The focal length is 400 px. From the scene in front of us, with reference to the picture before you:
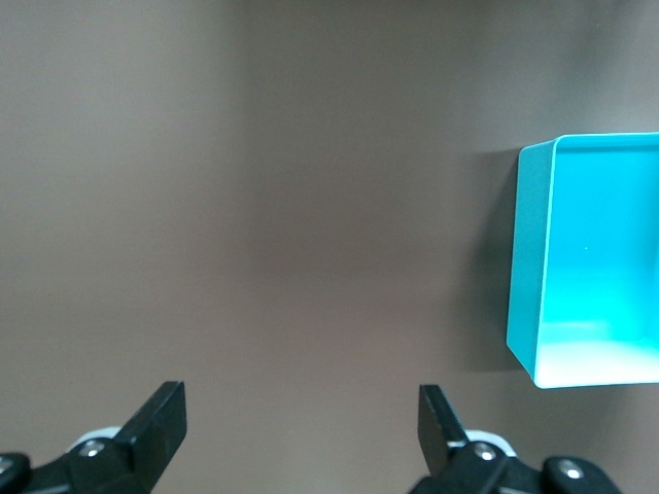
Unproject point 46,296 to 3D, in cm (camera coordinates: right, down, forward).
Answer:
(-41.4, 7.0, 57.3)

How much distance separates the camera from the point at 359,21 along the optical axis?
20.25 inches

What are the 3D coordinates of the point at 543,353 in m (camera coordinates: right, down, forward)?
(0.316, 0.157, 0.592)

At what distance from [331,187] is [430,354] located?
299 mm

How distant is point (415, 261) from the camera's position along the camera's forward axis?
23.01 inches

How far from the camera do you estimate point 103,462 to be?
0.331 feet

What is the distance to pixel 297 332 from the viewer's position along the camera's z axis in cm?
59.9

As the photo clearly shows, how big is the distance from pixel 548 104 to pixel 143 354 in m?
0.687

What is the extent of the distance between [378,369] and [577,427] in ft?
1.160

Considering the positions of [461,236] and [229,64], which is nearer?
[229,64]

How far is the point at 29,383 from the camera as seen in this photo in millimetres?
600

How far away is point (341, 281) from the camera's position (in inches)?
23.06

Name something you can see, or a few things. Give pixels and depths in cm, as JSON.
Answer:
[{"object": "box", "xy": [529, 258], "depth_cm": 52.8}]

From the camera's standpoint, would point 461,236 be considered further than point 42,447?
No

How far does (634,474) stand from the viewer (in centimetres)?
67.7

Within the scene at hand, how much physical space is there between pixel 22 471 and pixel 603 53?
2.299 ft

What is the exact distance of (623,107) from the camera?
21.68 inches

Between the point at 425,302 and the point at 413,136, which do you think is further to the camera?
the point at 425,302
